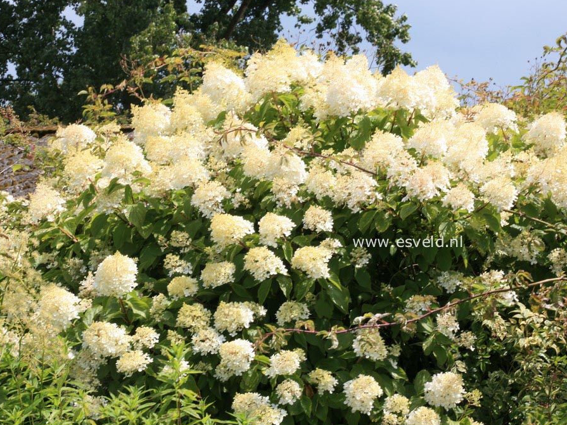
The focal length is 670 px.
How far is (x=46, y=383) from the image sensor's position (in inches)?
118

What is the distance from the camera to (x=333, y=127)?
3839 mm

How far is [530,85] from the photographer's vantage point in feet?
21.9

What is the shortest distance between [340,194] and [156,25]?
14107mm

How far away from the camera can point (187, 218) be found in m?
3.58

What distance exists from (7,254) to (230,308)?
1.13 m

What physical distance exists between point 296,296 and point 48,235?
1.63 metres

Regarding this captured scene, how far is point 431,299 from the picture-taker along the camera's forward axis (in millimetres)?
3156

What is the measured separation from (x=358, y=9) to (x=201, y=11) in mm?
4772

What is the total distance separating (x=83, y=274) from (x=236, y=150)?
3.68ft

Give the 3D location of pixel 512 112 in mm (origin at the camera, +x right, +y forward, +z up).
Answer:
(1424, 4219, 622)

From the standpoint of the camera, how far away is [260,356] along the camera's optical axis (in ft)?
9.79

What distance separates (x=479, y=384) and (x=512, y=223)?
843 millimetres

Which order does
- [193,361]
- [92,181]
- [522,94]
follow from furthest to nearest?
[522,94] > [92,181] > [193,361]

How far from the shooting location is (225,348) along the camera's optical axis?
9.63 feet

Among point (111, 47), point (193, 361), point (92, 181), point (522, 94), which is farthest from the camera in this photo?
point (111, 47)

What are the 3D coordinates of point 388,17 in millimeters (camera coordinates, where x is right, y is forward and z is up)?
(2935, 18974, 5481)

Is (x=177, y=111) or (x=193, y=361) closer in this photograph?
(x=193, y=361)

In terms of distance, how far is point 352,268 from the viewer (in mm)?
3380

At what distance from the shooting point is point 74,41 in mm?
18367

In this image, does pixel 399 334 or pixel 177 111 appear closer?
pixel 399 334

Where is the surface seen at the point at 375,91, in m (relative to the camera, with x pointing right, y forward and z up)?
(0.52, 3.79, 0.68)

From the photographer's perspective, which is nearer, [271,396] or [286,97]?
[271,396]
